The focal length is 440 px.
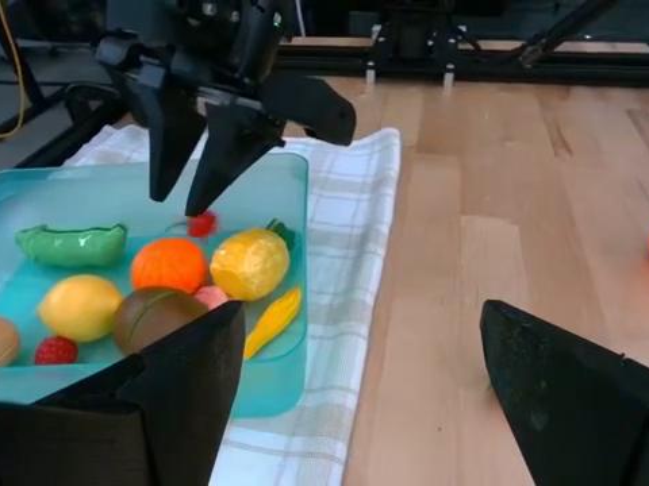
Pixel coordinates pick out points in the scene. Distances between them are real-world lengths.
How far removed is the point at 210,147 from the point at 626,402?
260mm

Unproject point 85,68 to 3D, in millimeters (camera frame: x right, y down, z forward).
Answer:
(-1688, -1237, 3063)

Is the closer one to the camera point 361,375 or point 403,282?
point 361,375

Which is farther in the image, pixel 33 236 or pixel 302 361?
pixel 33 236

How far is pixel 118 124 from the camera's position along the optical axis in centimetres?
55.4

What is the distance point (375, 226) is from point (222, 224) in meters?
0.129

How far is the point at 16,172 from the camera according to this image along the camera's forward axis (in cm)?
33.5

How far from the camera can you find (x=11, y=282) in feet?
1.106

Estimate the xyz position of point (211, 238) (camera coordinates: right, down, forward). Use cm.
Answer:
(-9.5, -0.4, 36.7)

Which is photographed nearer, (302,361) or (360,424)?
(302,361)

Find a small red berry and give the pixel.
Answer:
[202, 224]

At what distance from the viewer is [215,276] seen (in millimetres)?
293

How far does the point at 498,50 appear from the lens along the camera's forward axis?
61.9 cm

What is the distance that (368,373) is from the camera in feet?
0.883

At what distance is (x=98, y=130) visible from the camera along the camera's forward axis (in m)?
0.536

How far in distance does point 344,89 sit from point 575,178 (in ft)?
1.037

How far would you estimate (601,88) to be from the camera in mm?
567

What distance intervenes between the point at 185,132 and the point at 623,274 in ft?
1.082
